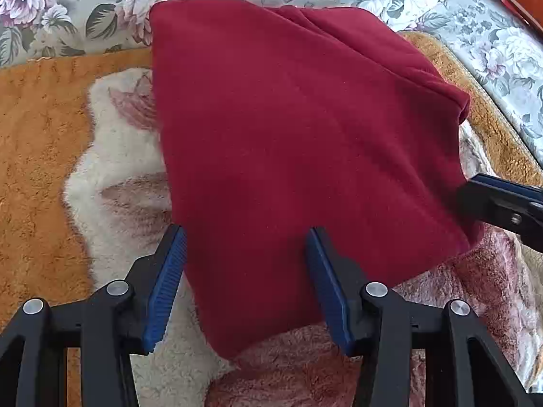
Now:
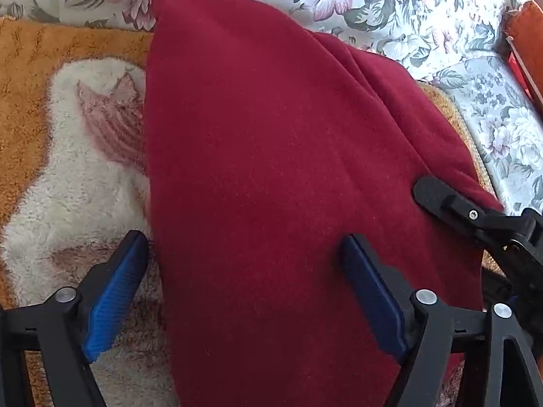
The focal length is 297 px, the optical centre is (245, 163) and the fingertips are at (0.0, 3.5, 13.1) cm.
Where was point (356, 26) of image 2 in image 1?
out of view
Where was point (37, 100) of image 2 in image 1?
[80, 104]
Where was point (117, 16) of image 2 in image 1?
[129, 39]
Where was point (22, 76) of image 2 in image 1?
[65, 93]
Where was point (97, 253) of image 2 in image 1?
[134, 185]
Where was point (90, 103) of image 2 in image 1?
[119, 99]
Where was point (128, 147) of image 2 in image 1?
[151, 119]
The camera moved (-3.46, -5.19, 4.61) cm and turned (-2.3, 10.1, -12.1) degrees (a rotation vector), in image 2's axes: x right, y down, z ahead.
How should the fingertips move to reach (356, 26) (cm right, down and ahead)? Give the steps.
Same point in image 1: out of view, so can't triangulate
Depth by eye ≈ 27.4 cm
Right of the camera ≈ 11.9 cm
Down from the camera ≈ -14.6 cm
Offset = (right, down, depth) − fingertips = (11.9, -14.6, 27.4) − (0.0, 3.5, 13.1) = (11.9, -18.1, 14.3) cm
Would the fingertips close on that exact spot? no
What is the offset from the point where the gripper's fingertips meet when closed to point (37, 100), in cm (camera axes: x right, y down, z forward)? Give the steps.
Same point in image 1: (80, 104)
Lens distortion: too large to triangulate
Depth by eye ≈ 14.5 cm
Right of the camera ≈ -12.6 cm
Down from the camera ≈ -3.9 cm
Offset = (right, down, depth) − fingertips = (-12.6, -3.9, 14.5) − (0.0, 3.5, 13.1) = (-12.6, -7.4, 1.4) cm
Would the fingertips close on that exact spot? no
